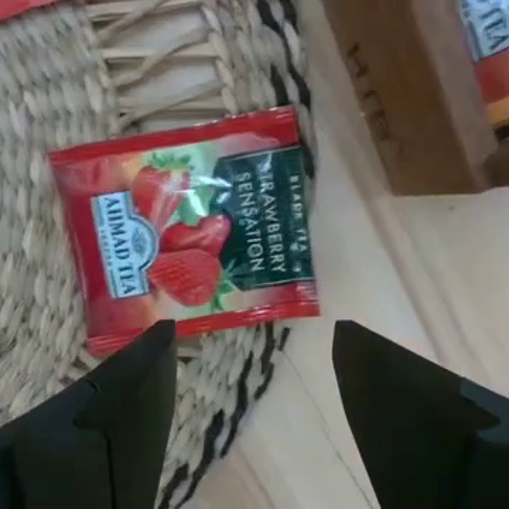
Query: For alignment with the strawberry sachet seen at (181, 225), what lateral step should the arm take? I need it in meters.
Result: left 0.020 meters
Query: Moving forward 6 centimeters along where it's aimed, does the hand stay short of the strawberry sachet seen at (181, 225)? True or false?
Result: false
